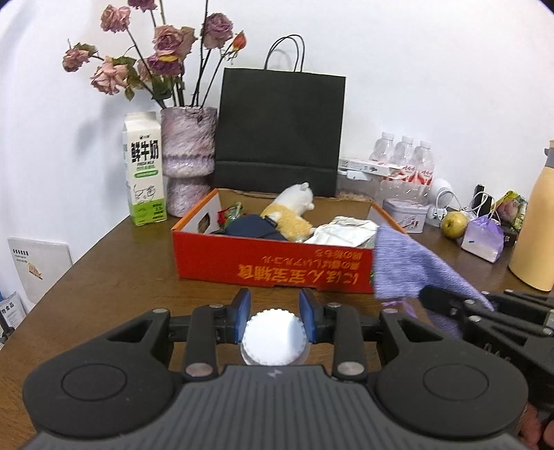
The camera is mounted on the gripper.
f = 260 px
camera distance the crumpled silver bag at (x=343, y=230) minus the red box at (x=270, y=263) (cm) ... 6.1
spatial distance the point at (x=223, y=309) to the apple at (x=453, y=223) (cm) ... 61.8
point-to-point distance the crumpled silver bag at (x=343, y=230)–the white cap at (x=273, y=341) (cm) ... 28.0
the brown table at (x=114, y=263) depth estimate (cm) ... 34.9
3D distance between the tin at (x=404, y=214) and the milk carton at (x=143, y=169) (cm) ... 57.3
